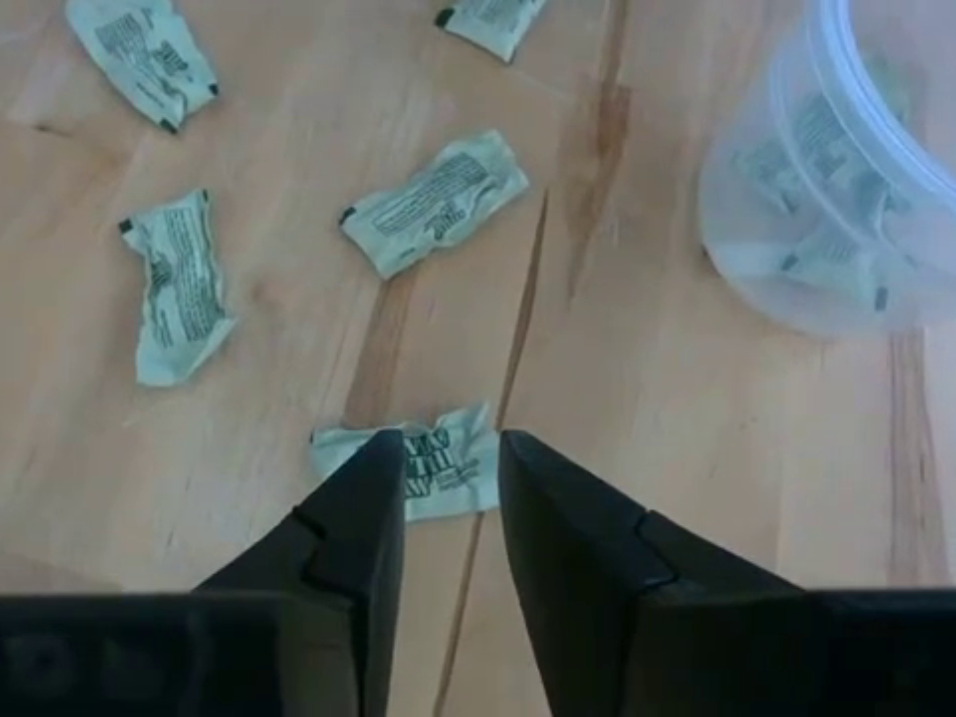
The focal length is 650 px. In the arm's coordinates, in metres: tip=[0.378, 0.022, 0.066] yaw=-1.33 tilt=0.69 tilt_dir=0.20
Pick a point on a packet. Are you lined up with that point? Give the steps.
Packet: pixel (419, 463)
Spot straight below the gripper: (432, 508)
Offset right in the picture ≈ -0.003 m
Offset up in the picture ≈ 0.012 m
Picture right, in the arm's axes = (cos(yaw), sin(yaw)) = (cos(-1.33), sin(-1.33)) = (0.238, -0.971)
Picture up, in the arm's axes = (-sin(yaw), cos(yaw)) = (0.971, 0.238)
Move = offset right × picture right + offset up × picture up = -0.003 × (0.238, -0.971) + 0.012 × (0.971, 0.238) = (0.011, 0.006) m
Target = tip + move = (0.378, 0.022) + (0.011, 0.006) = (0.389, 0.028) m
Distance to move = √(0.011² + 0.006²) = 0.013 m
Lined up (within 0.02 m)? 0.013 < 0.02, so yes
